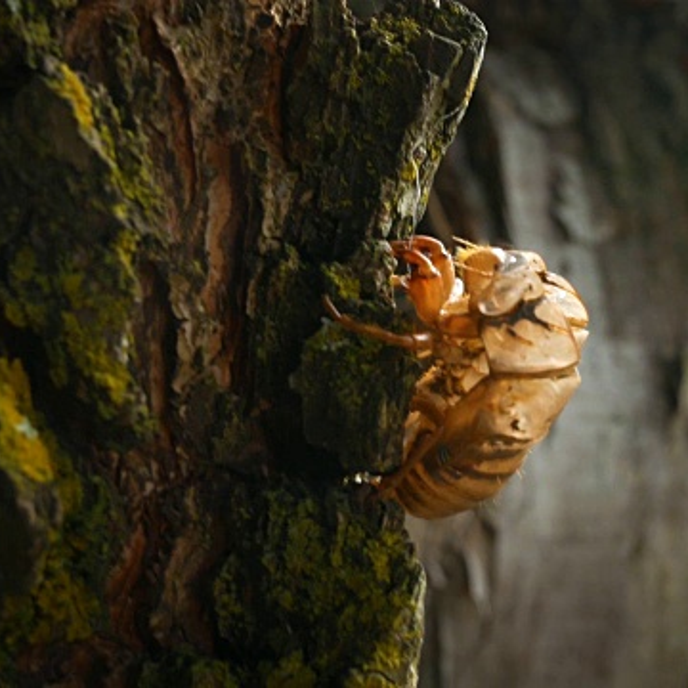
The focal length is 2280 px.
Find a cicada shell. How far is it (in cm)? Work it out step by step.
Position in the image: (478, 369)
Edges: (448, 515), (505, 251)
Span in the image = sqrt((505 - 448)^2 + (515 - 251)^2) = 270 px
Physical span: about 2.6 cm
Depth = focal length * physical span / span in the image = 2280 * 2.6 / 270 = 22.0 cm
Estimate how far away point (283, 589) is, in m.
0.206
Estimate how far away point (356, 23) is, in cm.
21.3
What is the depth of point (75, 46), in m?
0.199
